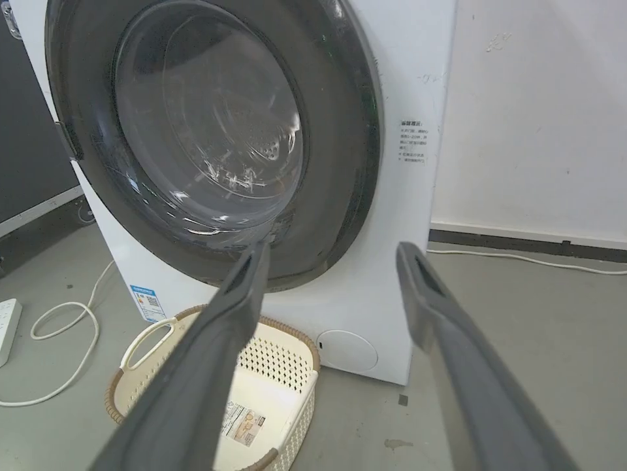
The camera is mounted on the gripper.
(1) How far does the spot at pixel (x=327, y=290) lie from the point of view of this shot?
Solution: Maybe 51.1 cm.
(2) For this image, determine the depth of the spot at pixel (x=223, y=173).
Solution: Somewhere near 51.1 cm.
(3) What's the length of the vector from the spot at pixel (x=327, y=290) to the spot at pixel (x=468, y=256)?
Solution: roughly 60.5 cm
